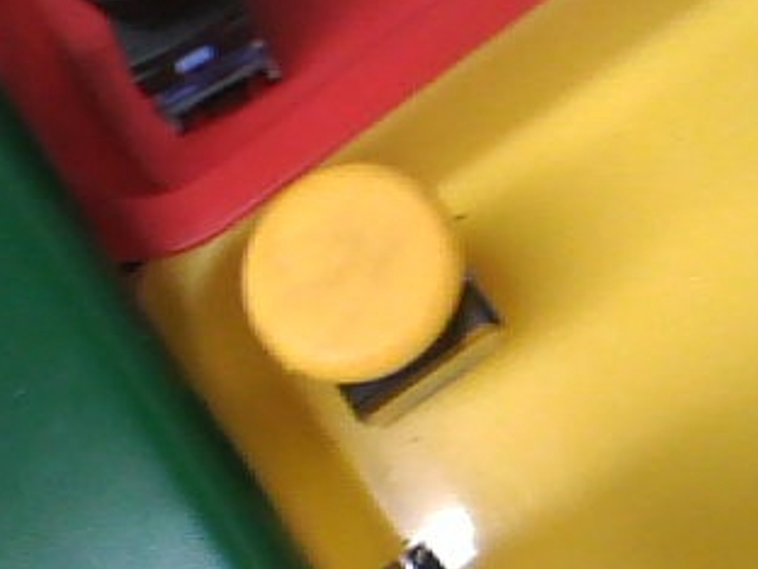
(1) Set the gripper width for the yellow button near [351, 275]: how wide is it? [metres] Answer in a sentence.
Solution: The yellow button near [351, 275] measures 0.038 metres across.
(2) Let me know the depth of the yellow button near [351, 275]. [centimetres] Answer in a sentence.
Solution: Looking through the camera, the yellow button near [351, 275] is about 20.5 centimetres away.
